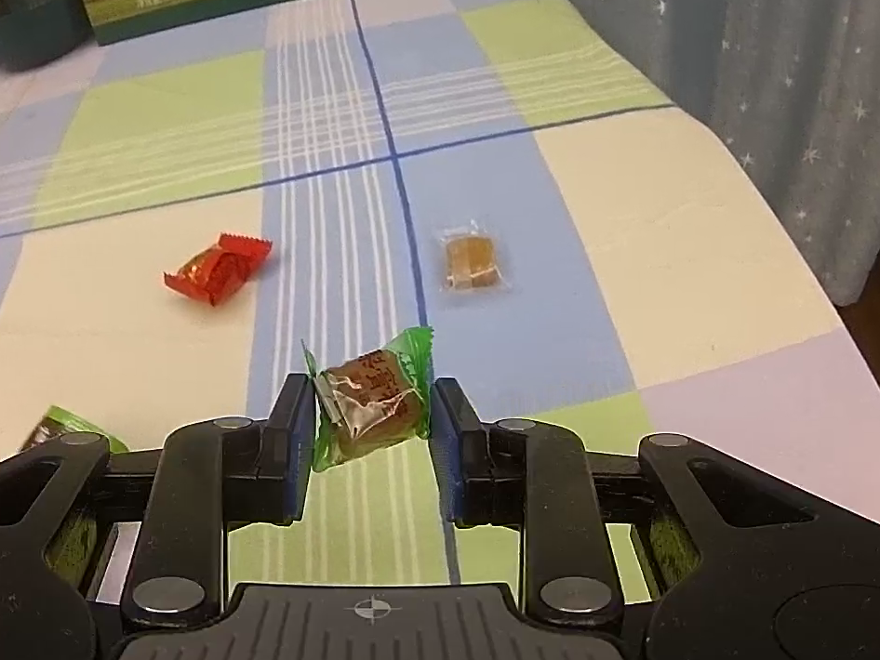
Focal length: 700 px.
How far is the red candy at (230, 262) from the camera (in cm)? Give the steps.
Physical size: about 4.5 cm
Edge pixels: (184, 294), (262, 240)
Size in the image = sqrt((262 - 184)^2 + (294 - 240)^2) = 95 px
Depth = focal length * physical size / size in the image = 700 * 4.5 / 95 = 33.2 cm
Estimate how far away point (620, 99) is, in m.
0.387
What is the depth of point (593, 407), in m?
0.241
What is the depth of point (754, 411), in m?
0.223
